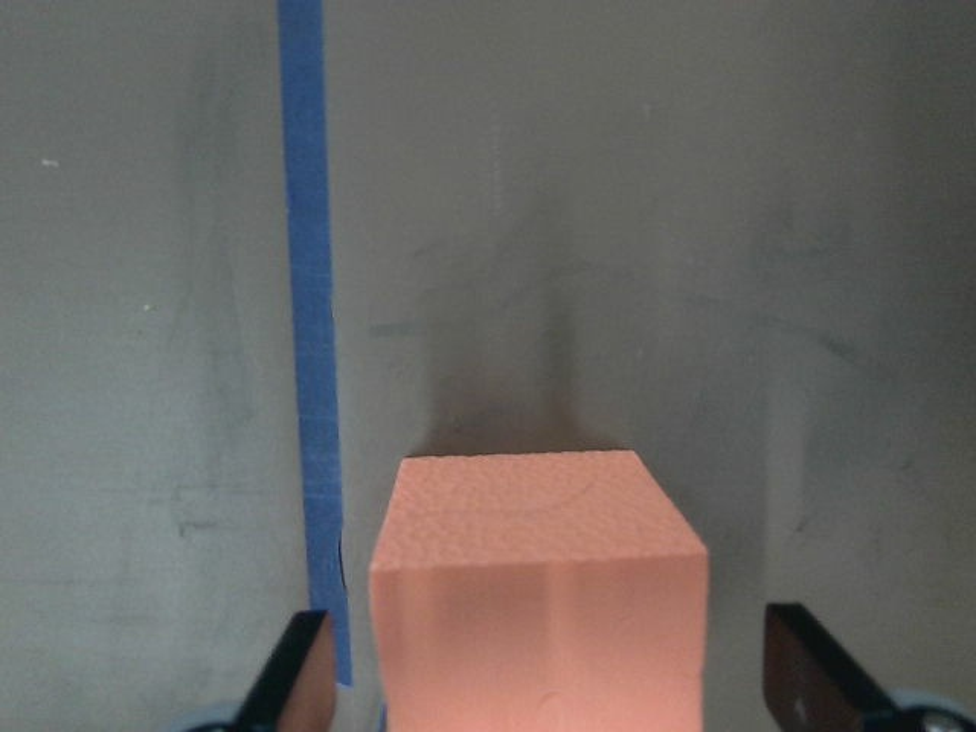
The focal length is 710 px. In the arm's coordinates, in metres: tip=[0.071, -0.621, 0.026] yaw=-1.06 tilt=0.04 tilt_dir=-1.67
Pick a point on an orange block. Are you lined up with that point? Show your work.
Orange block: at (540, 580)
Where the gripper would land: (543, 623)
Offset right in the image ≈ -0.003 m
Offset up in the image ≈ 0.025 m
Image right, in the arm's axes = (cos(yaw), sin(yaw)) = (cos(-1.06), sin(-1.06)) = (0.489, -0.872)
Image up, in the arm's axes = (-sin(yaw), cos(yaw)) = (0.872, 0.489)
Move = offset right × image right + offset up × image up = -0.003 × (0.489, -0.872) + 0.025 × (0.872, 0.489) = (0.020, 0.015) m
New position = tip + move = (0.071, -0.621) + (0.020, 0.015) = (0.091, -0.606) m
Length of the move = √(0.020² + 0.015²) = 0.025 m
Lined up (within 0.02 m)? 0.025 ≥ 0.02, so no
